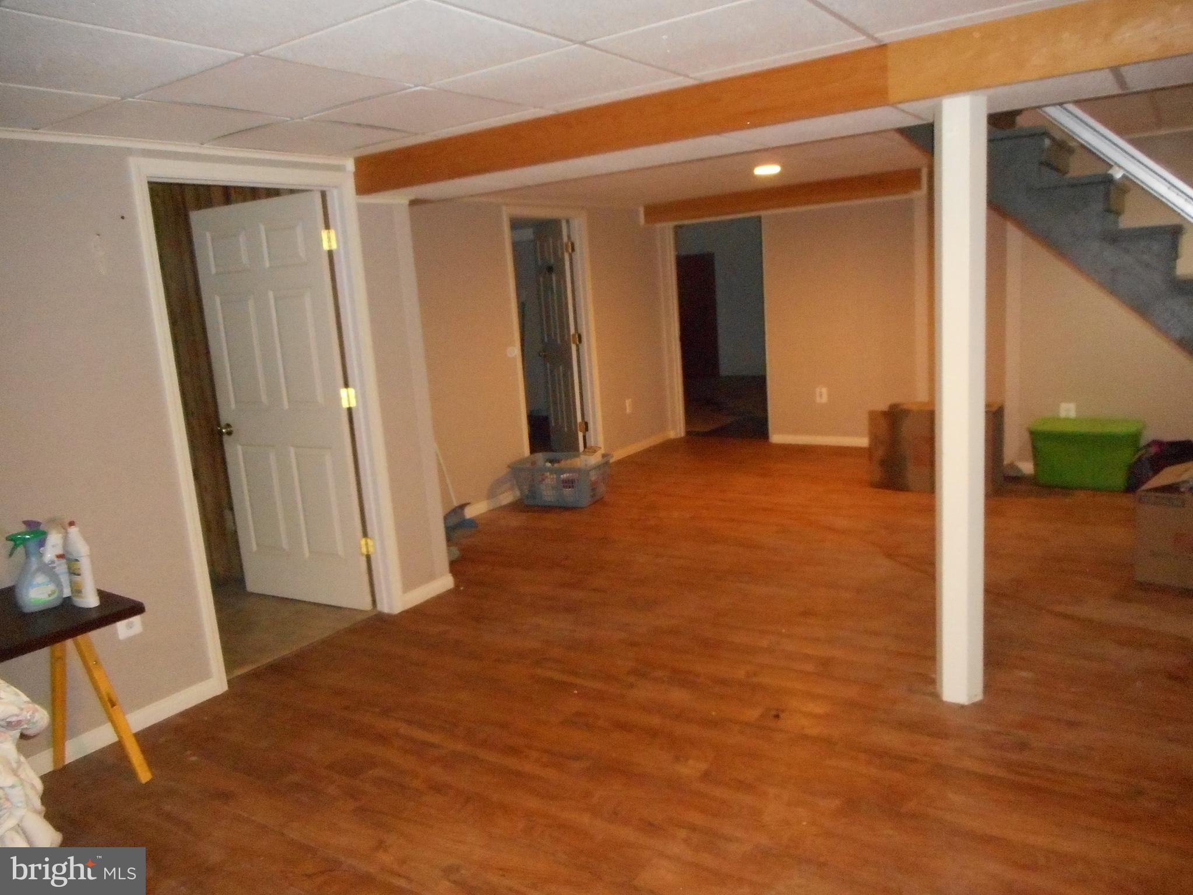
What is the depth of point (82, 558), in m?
2.59
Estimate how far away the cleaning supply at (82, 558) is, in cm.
262.8
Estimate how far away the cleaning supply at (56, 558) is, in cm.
271.1
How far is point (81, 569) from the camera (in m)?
2.59
